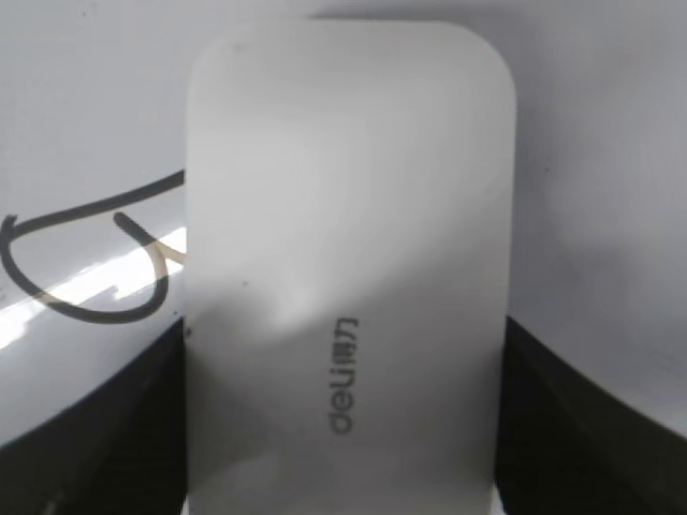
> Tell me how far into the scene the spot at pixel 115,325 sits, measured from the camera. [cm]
12.0 cm.
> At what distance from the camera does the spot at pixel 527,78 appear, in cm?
14.0 cm.
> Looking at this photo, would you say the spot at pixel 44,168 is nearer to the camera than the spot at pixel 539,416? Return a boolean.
False
